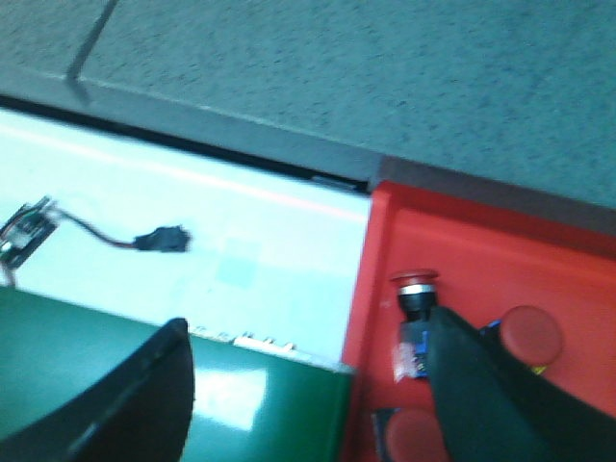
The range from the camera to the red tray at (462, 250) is 15.6 inches.
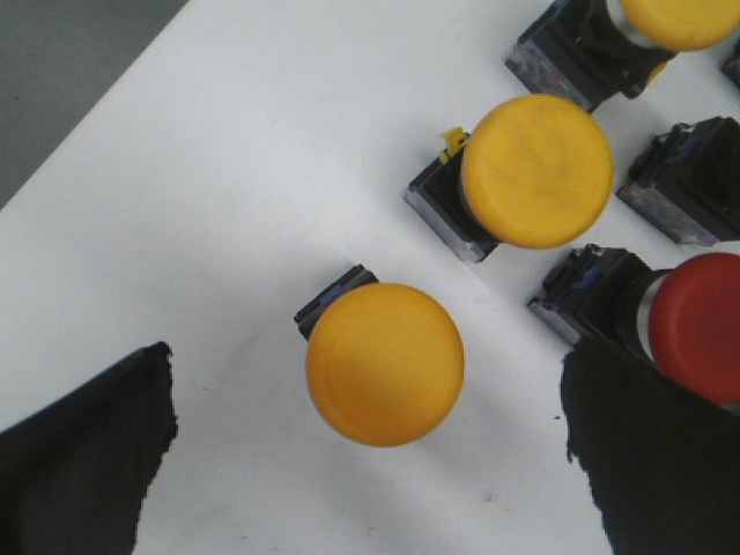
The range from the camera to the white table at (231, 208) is 8.0 inches.
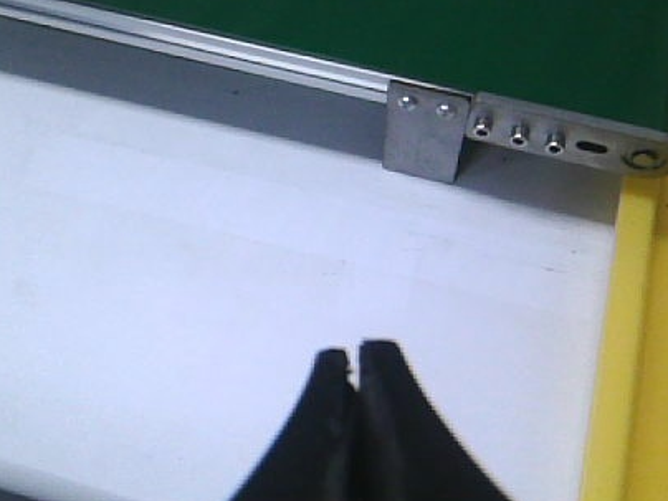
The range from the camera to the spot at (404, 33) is 12.7 inches.
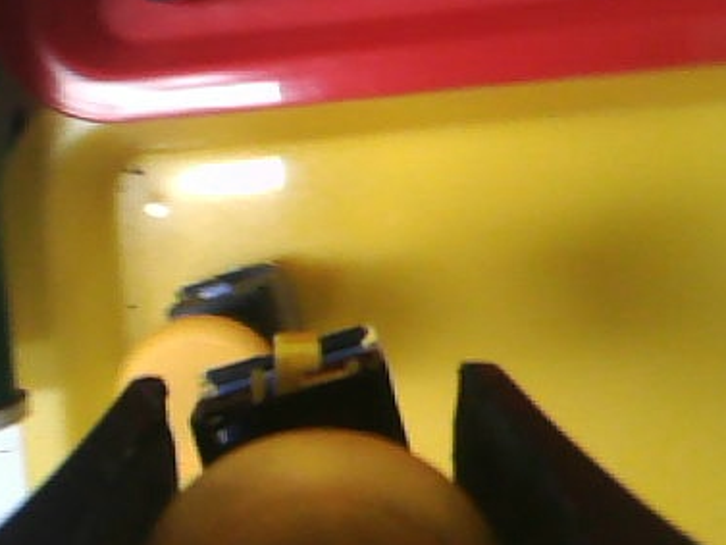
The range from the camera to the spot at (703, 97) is 10.8 inches.
